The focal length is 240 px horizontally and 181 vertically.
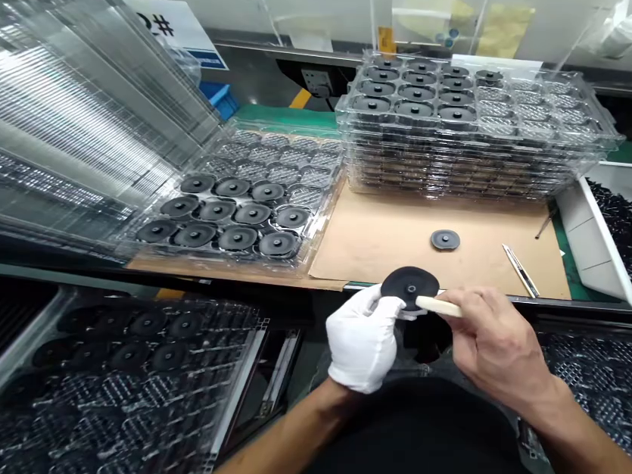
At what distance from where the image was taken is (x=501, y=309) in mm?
175

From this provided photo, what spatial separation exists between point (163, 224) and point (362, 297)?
462mm

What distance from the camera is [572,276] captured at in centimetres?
34.6

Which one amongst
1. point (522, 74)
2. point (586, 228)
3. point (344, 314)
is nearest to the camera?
point (344, 314)

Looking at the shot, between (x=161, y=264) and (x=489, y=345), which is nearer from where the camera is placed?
(x=489, y=345)

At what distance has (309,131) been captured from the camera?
2.213 ft

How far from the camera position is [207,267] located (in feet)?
1.888

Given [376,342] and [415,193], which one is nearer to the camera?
[376,342]

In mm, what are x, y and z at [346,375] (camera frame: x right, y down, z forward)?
(27, 168, 228)

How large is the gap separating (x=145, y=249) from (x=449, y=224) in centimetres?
58.2

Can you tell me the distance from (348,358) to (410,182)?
44.3 centimetres

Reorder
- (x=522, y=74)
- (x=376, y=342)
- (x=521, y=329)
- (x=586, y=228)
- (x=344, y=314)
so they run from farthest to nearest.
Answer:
(x=522, y=74)
(x=586, y=228)
(x=344, y=314)
(x=376, y=342)
(x=521, y=329)

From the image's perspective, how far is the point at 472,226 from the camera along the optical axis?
1.523 ft

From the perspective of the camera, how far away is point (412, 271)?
0.252m

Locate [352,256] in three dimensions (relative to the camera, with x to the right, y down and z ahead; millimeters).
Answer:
(71, 52, 498)

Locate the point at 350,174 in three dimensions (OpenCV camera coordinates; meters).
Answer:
(0.074, -0.186, 0.554)

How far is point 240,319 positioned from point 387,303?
1.785ft

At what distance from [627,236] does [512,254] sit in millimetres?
267

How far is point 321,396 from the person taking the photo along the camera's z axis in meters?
0.237

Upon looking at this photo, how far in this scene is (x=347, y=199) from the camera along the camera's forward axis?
0.575 m

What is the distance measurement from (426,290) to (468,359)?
9.2 cm

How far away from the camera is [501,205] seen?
0.477 metres

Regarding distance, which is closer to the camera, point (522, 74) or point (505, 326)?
point (505, 326)
